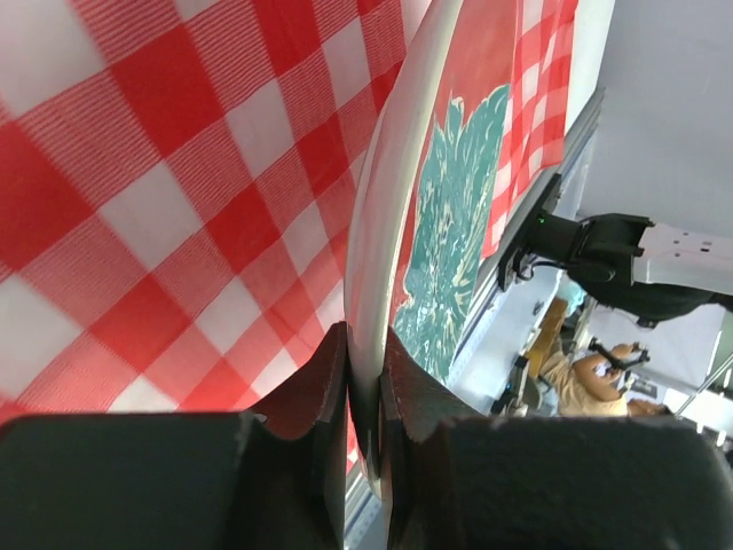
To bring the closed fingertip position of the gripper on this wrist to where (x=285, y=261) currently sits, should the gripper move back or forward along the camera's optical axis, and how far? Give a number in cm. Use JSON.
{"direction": "forward", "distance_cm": 7.6}

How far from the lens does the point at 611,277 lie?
1.837 feet

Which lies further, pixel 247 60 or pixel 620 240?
pixel 620 240

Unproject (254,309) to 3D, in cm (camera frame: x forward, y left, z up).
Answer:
(22.1, 4.9, -1.2)

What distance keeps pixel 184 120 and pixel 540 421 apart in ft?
0.506

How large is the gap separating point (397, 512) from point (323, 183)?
7.18 inches

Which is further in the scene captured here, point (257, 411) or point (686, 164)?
point (686, 164)

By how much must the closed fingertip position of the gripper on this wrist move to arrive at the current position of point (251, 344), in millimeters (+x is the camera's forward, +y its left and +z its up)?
(81, 51, -12)

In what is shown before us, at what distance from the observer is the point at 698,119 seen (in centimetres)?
68.7

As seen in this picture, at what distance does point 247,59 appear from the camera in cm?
16.2

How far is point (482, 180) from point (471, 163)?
2.4cm

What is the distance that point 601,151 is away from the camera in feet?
2.698

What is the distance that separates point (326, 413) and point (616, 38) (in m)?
0.811

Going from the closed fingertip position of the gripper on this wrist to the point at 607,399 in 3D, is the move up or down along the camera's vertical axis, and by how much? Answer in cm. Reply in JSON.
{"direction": "down", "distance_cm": 66.0}

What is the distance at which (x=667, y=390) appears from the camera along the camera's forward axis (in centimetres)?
288.4

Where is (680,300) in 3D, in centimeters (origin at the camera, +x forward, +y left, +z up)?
(52.1, -38.7, -1.7)

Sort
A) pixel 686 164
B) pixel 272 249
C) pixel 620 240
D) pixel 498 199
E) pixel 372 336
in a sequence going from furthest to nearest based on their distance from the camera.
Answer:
1. pixel 686 164
2. pixel 620 240
3. pixel 498 199
4. pixel 272 249
5. pixel 372 336

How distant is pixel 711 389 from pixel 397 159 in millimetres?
3617

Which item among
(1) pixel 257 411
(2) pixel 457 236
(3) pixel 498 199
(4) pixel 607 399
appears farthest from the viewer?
(4) pixel 607 399

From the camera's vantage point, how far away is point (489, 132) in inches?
9.20

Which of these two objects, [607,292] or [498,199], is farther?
[607,292]

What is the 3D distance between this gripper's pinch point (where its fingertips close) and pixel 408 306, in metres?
0.085

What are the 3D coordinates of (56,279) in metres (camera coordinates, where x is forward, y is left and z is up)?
(0.140, 0.092, 0.002)

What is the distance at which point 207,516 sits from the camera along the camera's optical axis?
30 mm

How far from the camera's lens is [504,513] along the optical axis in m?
0.030

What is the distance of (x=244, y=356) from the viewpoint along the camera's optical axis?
22.9 centimetres

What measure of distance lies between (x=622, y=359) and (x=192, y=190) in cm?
313.6
